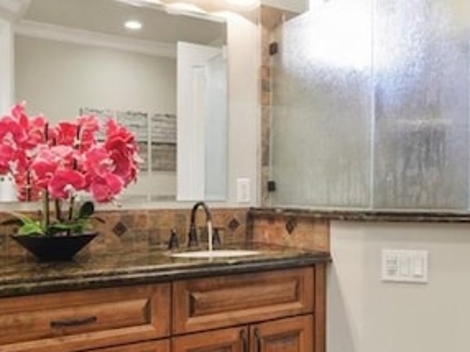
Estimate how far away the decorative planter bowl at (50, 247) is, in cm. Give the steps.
Endpoints: (12, 238), (97, 235)
Physical size ≈ 30.1 cm
Apparent size = √((97 - 12)² + (238 - 235)²) = 85 px
Focal length ≈ 510 px
Distance = focal length · physical size / apparent size = 510 · 30.1 / 85 = 180.6 cm
